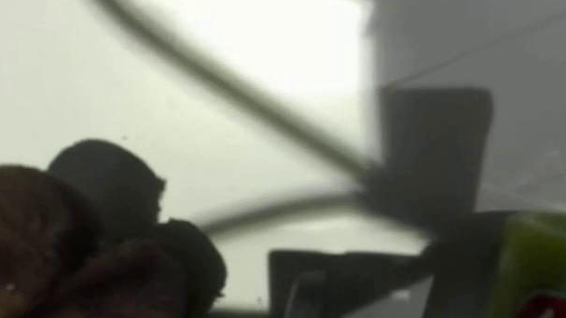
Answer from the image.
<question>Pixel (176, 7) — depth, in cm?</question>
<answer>16.0cm from the camera.</answer>
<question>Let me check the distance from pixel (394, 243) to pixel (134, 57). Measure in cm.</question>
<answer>Around 7.5cm.</answer>
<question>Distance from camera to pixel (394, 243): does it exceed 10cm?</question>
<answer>Yes</answer>
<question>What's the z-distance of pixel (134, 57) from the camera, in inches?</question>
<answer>Its depth is about 6.5in.</answer>
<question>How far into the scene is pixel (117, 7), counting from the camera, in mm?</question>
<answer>Pixel (117, 7) sits about 163mm away.</answer>
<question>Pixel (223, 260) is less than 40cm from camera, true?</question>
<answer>Yes</answer>
